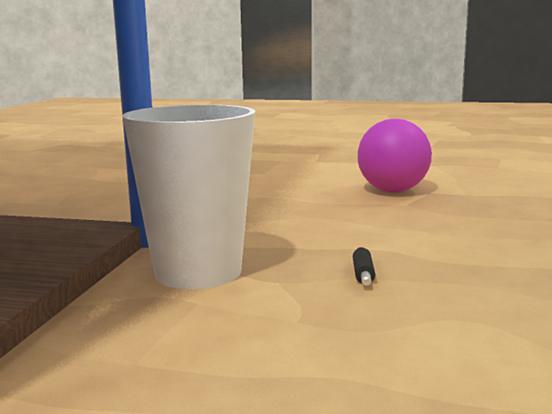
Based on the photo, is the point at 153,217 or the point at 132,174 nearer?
the point at 153,217

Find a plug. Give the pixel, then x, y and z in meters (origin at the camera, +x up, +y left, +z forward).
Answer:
[363,266], at (-0.035, -0.052, 0.381)

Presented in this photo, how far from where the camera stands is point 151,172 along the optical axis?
35.9 centimetres

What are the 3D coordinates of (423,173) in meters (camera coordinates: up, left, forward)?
(0.029, -0.131, 0.568)

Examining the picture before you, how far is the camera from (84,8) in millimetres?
2723

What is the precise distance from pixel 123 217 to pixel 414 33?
3.06 m

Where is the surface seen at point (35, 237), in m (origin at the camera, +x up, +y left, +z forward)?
(-0.021, 0.161, 0.432)

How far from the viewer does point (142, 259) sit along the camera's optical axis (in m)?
0.43

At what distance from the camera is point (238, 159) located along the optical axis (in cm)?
36.6

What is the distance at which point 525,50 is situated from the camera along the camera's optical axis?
2265 millimetres

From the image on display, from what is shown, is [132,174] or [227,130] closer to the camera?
[227,130]

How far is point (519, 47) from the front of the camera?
7.440 ft

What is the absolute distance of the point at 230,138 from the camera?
357 millimetres

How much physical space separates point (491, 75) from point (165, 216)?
2175 mm

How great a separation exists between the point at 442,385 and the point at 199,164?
6.67 inches

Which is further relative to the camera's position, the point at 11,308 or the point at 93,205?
the point at 93,205

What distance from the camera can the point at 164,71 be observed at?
291.1 cm

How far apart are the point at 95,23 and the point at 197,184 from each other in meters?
2.62
